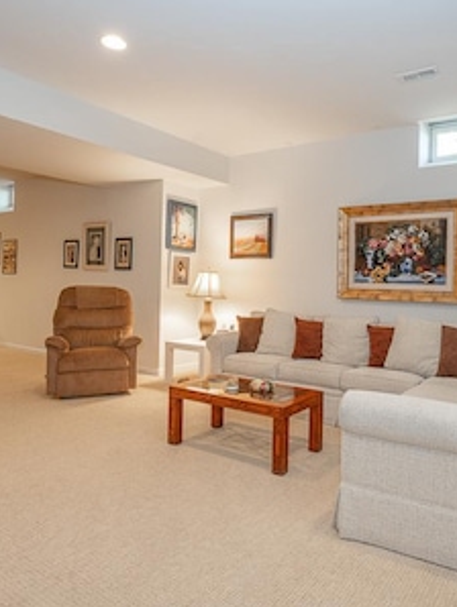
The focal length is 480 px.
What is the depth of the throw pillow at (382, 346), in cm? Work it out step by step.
Endpoints: (380, 324), (380, 367)
Physical size ~ 40.4 cm
Size in pixels = 367 - 324 = 43 px
Depth = focal length * physical size / size in pixels = 480 * 40.4 / 43 = 451.0 cm
